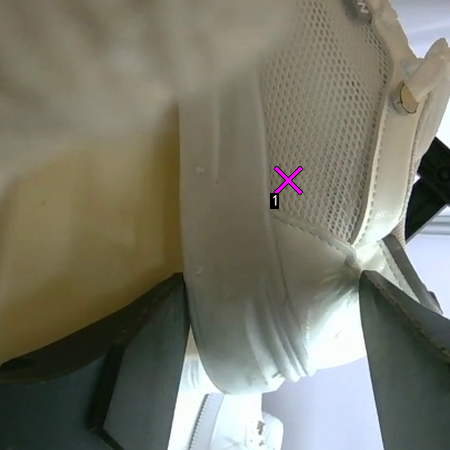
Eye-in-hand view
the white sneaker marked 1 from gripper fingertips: 42 mm
